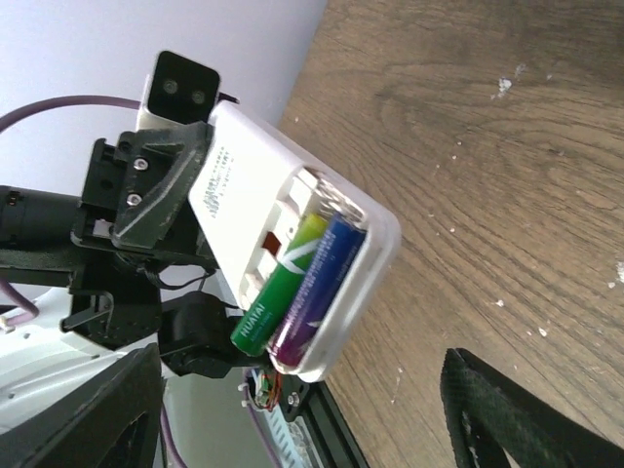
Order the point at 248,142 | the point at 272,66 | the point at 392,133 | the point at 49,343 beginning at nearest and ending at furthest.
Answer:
the point at 248,142 → the point at 49,343 → the point at 392,133 → the point at 272,66

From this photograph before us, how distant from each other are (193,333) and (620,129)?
15.47 inches

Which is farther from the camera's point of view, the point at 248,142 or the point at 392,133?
the point at 392,133

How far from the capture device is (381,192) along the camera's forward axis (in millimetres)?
382

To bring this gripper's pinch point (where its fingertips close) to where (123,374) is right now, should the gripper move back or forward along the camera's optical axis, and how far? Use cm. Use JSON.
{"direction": "back", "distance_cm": 1.8}

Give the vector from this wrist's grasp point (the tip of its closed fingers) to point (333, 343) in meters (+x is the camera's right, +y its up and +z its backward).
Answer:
(0.005, 0.006, -0.004)

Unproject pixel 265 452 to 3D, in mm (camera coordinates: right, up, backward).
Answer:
(-57, -283, -487)

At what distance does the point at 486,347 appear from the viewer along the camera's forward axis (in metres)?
0.27

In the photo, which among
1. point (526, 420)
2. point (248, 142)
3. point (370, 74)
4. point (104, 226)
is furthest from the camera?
point (370, 74)

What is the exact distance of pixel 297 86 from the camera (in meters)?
0.57

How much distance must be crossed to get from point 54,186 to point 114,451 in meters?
0.63

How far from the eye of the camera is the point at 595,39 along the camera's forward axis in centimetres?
24.0

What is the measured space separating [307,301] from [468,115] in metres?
0.28

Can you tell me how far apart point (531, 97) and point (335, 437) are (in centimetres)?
34.9

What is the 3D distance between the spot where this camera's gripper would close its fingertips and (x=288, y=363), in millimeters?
9

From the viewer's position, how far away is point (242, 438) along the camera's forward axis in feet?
1.79

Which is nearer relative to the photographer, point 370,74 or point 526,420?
point 526,420

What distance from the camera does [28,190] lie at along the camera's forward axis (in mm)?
261

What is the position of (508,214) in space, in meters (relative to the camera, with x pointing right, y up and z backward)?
(0.141, 0.014, -0.269)

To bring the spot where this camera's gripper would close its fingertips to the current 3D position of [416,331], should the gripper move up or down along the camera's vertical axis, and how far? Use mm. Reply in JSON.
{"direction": "down", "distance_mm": 48}

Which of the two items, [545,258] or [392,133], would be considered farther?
[392,133]

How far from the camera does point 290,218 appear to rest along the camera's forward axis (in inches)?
4.34

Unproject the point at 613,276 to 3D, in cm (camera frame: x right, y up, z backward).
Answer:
(17.2, -2.4, -21.3)

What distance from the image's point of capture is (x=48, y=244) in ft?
0.83

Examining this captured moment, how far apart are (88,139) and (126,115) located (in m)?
0.07

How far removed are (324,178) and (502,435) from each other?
7.1cm

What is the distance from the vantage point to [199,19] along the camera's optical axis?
0.54 m
